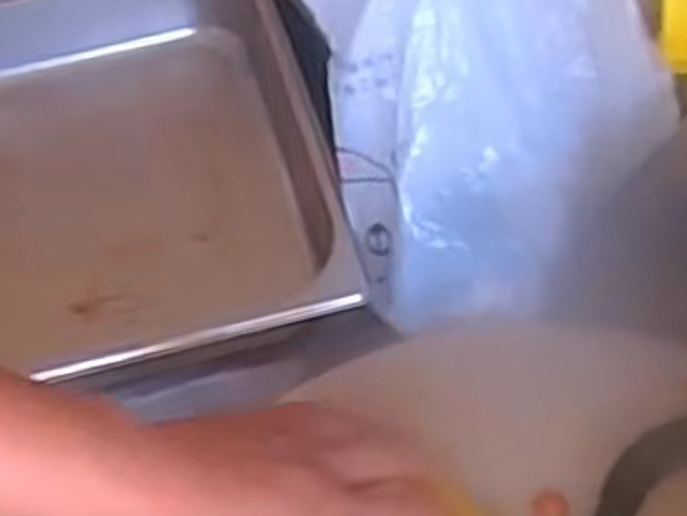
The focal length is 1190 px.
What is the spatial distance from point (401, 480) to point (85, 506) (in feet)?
0.508

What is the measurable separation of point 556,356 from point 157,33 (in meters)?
0.387

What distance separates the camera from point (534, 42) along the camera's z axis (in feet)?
2.101

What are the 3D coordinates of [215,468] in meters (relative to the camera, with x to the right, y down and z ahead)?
(-0.054, 0.088, 0.496)

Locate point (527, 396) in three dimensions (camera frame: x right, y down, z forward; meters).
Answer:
(0.098, 0.074, 0.646)

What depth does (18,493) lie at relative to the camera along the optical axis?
17.74 inches

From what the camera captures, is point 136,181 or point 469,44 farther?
point 136,181

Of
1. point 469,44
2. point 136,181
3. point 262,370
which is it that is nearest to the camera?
point 469,44

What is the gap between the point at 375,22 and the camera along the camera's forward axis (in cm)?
62.0

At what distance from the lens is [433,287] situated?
2.205 ft

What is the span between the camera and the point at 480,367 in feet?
2.166

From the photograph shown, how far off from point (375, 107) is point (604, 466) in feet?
0.729

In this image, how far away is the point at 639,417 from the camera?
630 mm

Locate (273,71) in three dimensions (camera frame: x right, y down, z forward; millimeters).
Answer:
(-50, -133, 841)

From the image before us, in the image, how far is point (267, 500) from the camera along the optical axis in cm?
50.0

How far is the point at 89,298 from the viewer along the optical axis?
29.29 inches

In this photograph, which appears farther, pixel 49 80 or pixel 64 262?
pixel 49 80

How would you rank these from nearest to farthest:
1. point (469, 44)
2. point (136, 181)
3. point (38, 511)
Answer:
point (38, 511) < point (469, 44) < point (136, 181)

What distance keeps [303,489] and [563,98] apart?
27.4cm

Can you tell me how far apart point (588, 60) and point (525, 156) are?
0.061 meters

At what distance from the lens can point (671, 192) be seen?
63.2cm

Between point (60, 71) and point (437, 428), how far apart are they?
1.320 ft

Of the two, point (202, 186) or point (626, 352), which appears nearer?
point (626, 352)
